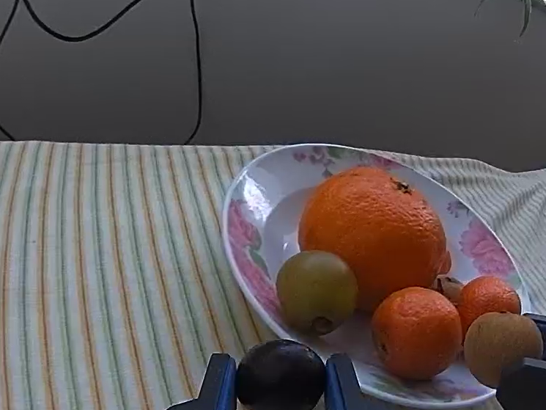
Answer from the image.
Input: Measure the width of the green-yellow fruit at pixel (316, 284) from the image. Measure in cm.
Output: That'd be about 3.2 cm.
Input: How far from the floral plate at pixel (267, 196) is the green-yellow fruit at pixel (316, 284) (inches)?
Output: Around 3.3 in, point to point.
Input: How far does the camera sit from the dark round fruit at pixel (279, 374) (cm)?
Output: It's about 11.1 cm away.
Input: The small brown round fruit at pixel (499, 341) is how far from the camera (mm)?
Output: Around 123 mm.
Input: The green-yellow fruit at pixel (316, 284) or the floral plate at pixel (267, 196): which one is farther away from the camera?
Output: I think the floral plate.
